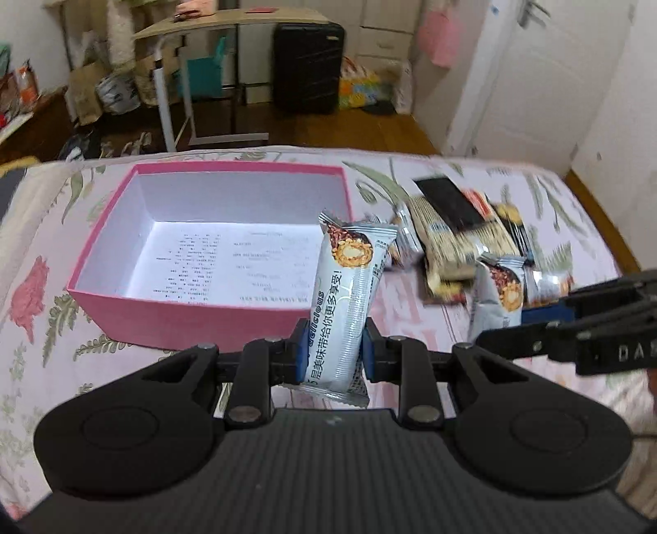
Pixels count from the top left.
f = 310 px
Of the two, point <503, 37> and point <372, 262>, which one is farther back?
point <503, 37>
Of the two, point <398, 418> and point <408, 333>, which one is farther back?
point <408, 333>
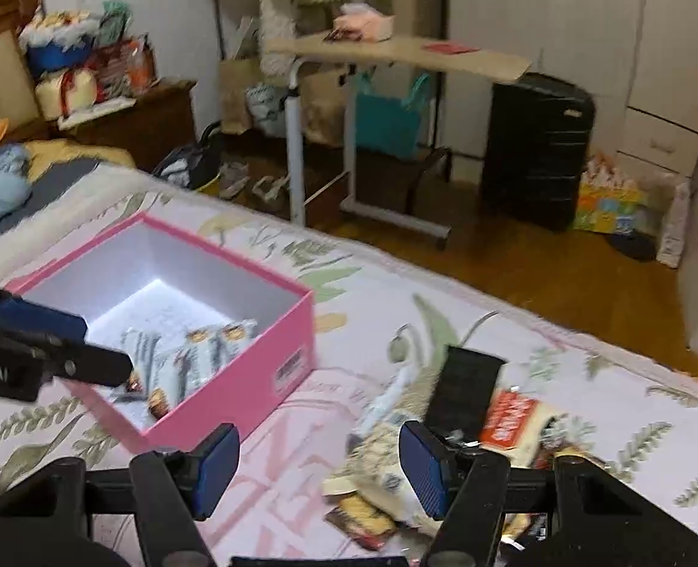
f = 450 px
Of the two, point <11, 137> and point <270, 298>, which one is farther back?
point <11, 137>
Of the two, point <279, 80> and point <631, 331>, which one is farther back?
point <279, 80>
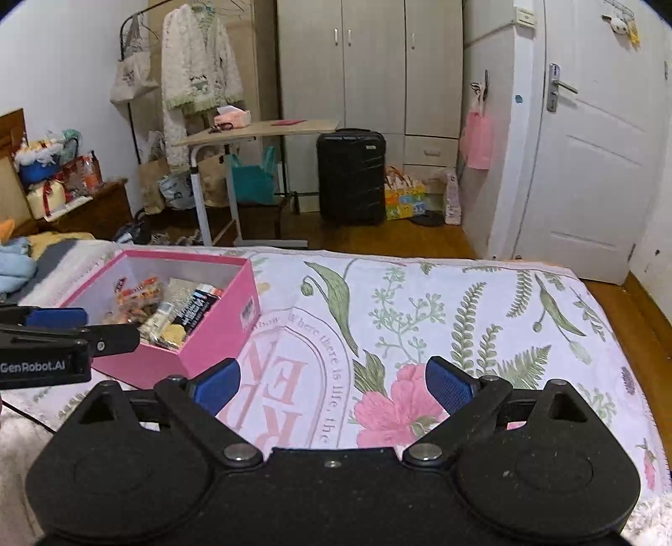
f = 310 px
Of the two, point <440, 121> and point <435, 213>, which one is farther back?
point <435, 213>
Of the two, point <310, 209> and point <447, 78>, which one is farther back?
point <310, 209>
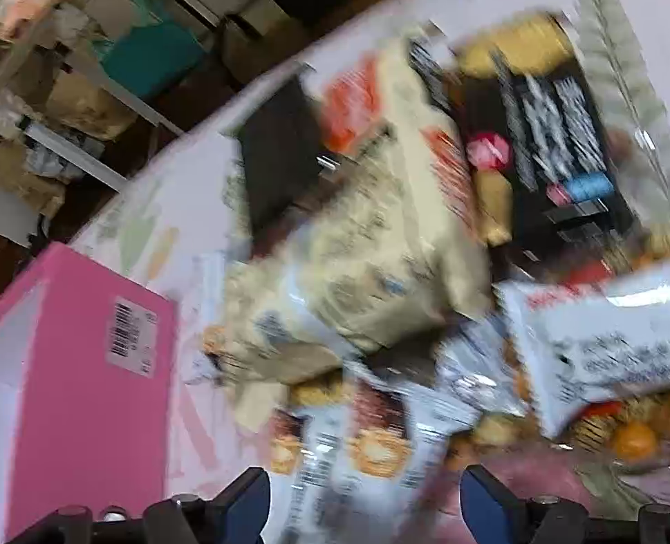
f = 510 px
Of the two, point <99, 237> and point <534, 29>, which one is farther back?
point <99, 237>
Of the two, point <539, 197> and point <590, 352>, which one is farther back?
point <539, 197>
